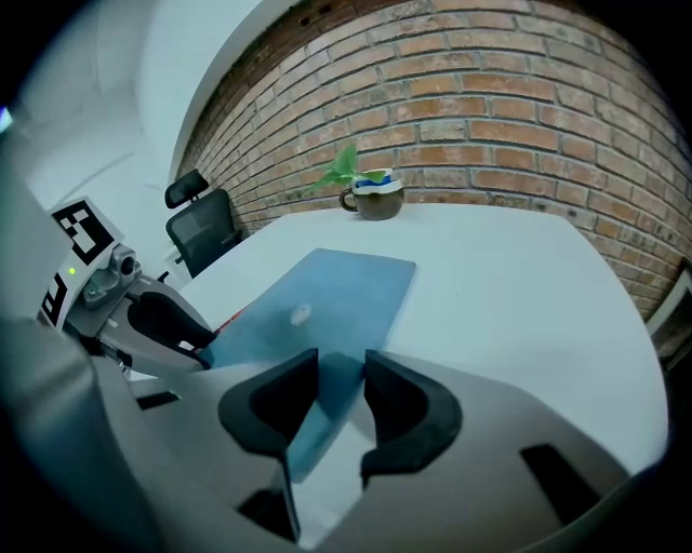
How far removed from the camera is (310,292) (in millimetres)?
158

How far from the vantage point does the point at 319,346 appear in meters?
0.12

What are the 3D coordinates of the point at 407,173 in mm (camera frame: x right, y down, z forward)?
(175, -274, 397)

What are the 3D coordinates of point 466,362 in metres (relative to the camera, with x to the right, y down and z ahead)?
(0.085, 0.063, 0.089)

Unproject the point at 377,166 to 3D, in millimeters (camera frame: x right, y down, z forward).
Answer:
(99, -307, 424)

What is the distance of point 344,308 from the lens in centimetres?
13.9

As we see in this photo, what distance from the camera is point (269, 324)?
0.467ft

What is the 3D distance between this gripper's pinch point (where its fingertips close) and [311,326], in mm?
34

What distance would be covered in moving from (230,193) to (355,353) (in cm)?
121.9

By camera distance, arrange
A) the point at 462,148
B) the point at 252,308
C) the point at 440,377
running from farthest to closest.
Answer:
the point at 462,148 → the point at 252,308 → the point at 440,377

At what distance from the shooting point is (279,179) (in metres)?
0.63

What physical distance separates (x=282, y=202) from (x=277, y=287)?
668 millimetres

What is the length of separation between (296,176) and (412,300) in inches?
25.34

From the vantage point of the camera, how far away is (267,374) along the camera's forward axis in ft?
0.20

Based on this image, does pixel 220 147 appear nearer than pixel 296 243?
No

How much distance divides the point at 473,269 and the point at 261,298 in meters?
0.23

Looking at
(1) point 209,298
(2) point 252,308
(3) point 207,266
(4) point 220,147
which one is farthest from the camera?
(3) point 207,266

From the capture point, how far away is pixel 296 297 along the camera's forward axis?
0.515ft

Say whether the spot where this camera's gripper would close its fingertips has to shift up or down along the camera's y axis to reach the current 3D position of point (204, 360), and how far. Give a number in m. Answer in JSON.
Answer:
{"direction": "down", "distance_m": 0.037}

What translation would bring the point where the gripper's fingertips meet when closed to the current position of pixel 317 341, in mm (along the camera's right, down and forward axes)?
(-14, 3, 17)

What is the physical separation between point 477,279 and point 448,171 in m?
0.36

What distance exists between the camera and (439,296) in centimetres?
13.9

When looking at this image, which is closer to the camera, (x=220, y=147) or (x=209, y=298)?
(x=209, y=298)

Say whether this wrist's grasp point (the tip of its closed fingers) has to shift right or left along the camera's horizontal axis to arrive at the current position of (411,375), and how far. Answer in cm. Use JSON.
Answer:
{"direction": "right", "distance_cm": 3.7}

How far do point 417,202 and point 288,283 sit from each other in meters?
0.44

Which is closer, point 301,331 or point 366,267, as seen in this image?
point 301,331

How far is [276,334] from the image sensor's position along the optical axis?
13.5 centimetres
